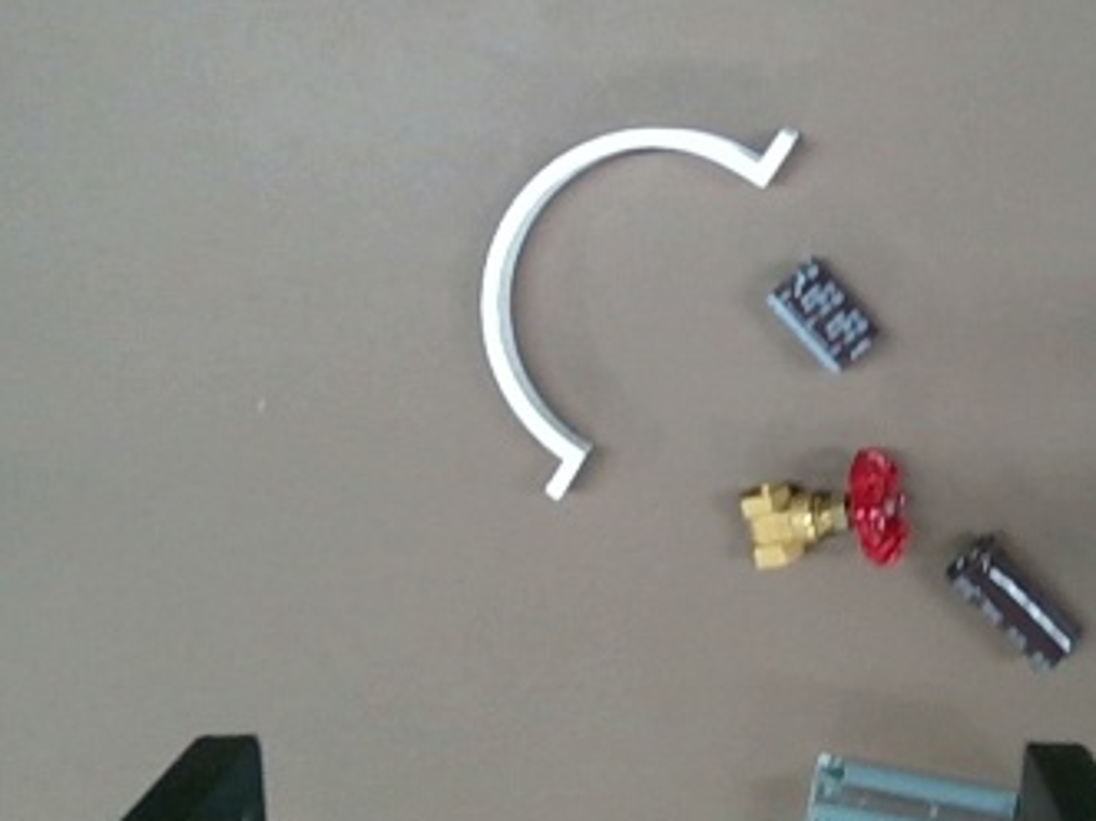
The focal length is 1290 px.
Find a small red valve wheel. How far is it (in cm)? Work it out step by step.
Pixel: (879, 481)
Edges: (879, 451), (879, 564)
Span in pixels = 564 - 451 = 113 px
Physical span ≈ 4.9 cm
Depth = focal length × physical span / span in pixels = 1290 × 4.9 / 113 = 55.9 cm
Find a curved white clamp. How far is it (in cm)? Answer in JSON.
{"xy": [634, 140], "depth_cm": 58.1}
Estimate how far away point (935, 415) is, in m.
0.598
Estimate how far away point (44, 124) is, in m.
0.621
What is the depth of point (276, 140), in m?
0.612
